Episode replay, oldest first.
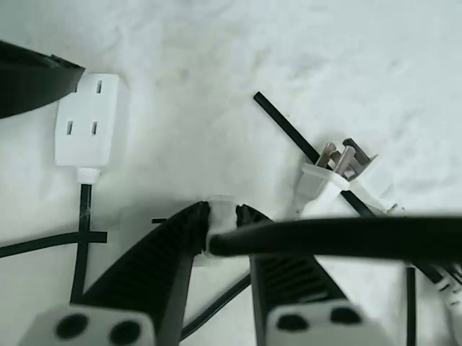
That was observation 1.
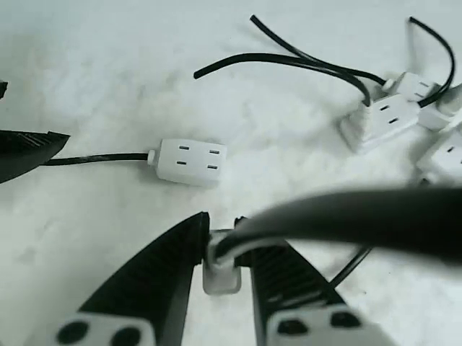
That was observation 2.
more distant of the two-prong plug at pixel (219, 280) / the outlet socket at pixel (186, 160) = outlet socket
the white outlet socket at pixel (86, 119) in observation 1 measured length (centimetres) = 4.8
